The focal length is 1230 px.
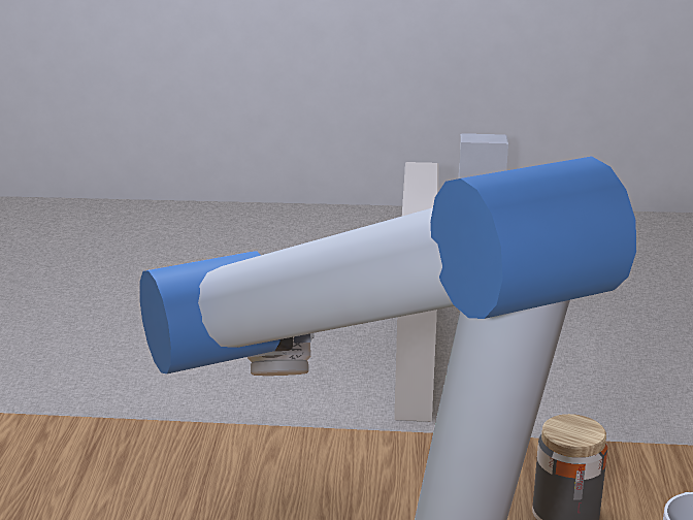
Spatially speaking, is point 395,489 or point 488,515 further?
point 395,489

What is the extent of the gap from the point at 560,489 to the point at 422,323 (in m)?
1.368

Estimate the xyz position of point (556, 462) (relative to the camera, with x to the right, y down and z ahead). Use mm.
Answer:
(243, 234, 1426)

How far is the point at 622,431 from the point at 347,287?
2008 mm

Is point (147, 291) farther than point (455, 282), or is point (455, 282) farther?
point (147, 291)

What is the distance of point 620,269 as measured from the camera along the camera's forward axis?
905 mm

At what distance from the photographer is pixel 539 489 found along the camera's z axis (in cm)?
146.2

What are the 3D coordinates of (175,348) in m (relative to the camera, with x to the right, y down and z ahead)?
(-0.163, 0.084, 1.168)

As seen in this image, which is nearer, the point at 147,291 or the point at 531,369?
the point at 531,369

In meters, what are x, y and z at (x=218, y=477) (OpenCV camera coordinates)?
(-0.164, 0.276, 1.561)

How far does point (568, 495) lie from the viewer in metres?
1.436

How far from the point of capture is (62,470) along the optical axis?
61.79 inches

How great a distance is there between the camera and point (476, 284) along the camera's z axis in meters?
0.892

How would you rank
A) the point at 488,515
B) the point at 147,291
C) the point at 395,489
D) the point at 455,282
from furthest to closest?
1. the point at 395,489
2. the point at 147,291
3. the point at 488,515
4. the point at 455,282

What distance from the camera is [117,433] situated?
1.649 metres

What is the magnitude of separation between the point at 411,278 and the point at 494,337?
3.19 inches

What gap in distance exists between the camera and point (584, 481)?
1.428m

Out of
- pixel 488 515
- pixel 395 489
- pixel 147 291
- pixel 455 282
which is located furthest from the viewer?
pixel 395 489

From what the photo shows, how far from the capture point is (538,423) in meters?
2.910

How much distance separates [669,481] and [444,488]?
618 mm

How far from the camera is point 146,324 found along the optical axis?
4.067ft

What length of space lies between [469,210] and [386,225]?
134mm

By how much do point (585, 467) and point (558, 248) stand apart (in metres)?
0.615
